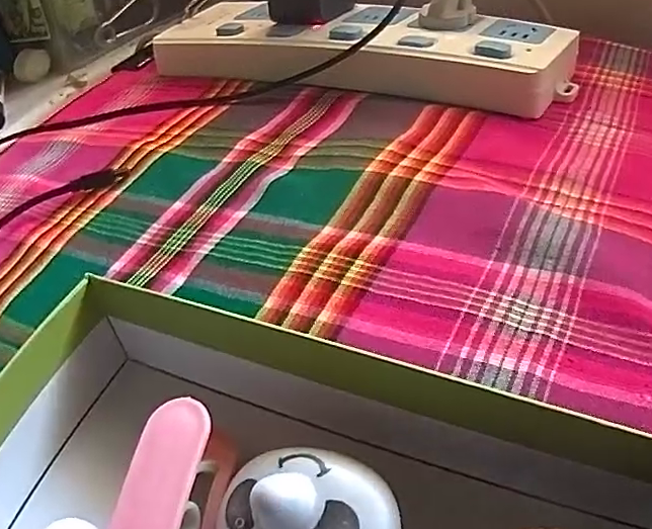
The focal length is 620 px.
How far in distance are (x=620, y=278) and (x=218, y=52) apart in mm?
273

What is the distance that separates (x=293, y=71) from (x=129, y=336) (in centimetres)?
20.4

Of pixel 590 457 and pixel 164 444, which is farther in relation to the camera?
pixel 164 444

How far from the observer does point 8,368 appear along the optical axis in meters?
0.152

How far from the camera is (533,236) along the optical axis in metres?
0.207

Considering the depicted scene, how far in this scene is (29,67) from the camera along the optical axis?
46.8 centimetres

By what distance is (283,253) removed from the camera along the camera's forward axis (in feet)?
0.728

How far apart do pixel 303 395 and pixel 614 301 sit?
0.102 meters

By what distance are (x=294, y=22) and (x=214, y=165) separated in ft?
0.392

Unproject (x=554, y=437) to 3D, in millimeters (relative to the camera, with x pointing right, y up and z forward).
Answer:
(46, -35, 117)

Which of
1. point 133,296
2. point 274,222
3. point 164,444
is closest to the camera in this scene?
point 164,444

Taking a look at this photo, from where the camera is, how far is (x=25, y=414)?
0.521 feet

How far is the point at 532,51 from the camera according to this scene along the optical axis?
0.285 m

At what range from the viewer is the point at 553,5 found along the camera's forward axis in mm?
400

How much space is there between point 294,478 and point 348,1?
0.311 meters

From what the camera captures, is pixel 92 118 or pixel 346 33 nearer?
pixel 346 33

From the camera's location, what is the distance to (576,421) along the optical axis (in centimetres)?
11.1

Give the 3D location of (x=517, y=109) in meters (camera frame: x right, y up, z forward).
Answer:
(0.086, 0.076, 0.281)

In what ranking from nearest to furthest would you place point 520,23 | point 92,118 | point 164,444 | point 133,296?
point 164,444
point 133,296
point 520,23
point 92,118

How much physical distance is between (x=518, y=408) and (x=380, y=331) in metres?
0.072

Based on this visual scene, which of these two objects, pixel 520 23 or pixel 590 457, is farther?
pixel 520 23

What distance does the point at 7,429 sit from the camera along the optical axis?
15.3 centimetres

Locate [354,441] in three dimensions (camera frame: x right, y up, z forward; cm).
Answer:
(0.7, -4.4, 15.3)
